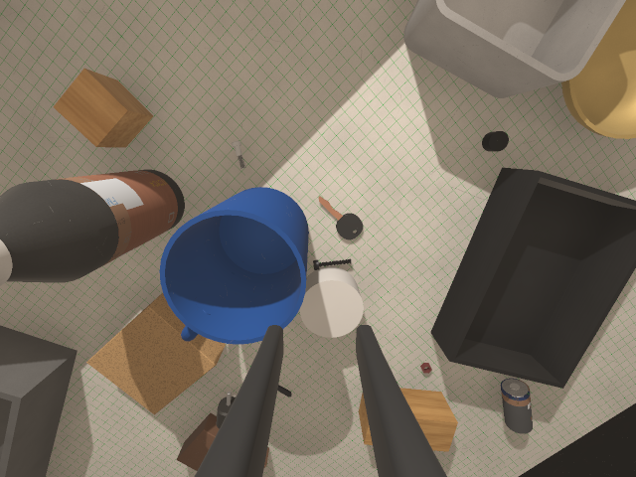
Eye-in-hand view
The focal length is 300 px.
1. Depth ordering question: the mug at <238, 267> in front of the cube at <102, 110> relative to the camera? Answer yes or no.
no
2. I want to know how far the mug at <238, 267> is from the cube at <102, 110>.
6.2 inches
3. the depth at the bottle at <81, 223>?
6.2 inches
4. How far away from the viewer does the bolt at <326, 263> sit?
11.3 inches
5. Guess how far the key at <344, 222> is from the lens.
11.0 inches
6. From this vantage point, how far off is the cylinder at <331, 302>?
10.6 inches
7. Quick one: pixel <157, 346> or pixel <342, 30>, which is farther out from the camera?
pixel <157, 346>
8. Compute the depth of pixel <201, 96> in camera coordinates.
9.9 inches
